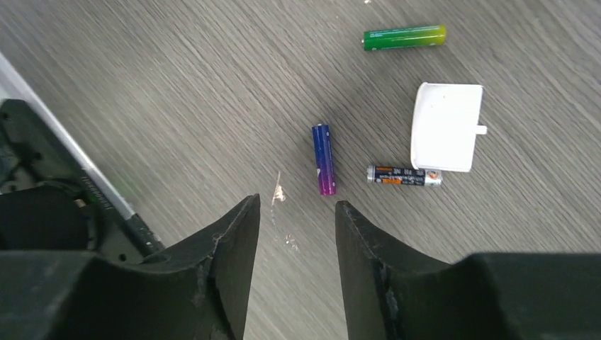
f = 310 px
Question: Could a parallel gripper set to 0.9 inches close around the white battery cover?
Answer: nope

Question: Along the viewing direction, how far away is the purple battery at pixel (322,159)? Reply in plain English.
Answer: It's 7.4 inches away.

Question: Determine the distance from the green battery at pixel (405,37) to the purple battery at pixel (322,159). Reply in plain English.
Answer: Somewhere around 3.2 inches.

